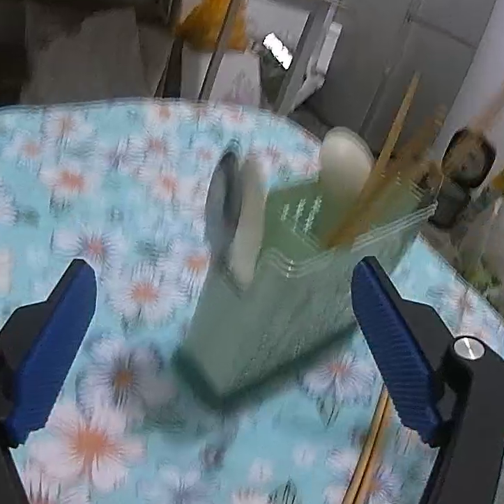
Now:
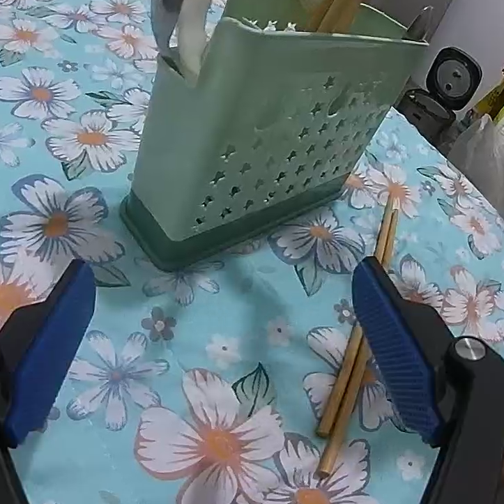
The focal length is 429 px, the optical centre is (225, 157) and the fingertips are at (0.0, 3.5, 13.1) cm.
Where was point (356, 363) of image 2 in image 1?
[365, 476]
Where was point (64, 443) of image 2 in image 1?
out of view
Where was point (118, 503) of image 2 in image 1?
out of view
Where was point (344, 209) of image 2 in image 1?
[359, 342]
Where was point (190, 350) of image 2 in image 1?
[235, 474]
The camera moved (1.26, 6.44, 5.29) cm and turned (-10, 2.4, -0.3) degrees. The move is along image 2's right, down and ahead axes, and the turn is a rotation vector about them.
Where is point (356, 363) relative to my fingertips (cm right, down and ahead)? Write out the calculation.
Match in image 1: (365, 476)
Lens distortion: too large to triangulate
Depth ≈ 21.0 cm
Right of the camera ≈ 7.3 cm
Down from the camera ≈ 11.4 cm
Offset = (right, down, depth) - fingertips = (7.3, 11.4, 21.0) - (0.0, 3.5, 13.1) = (7.3, 7.9, 7.9) cm
Would closing now pinch that exact spot? no
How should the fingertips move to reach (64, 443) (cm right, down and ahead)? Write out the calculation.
Match in image 1: out of view, so can't triangulate
Depth ≈ 13.5 cm
Right of the camera ≈ -6.4 cm
Down from the camera ≈ 11.5 cm
Offset = (right, down, depth) - fingertips = (-6.4, 11.5, 13.5) - (0.0, 3.5, 13.1) = (-6.4, 8.0, 0.4) cm
Would closing now pinch that exact spot? no
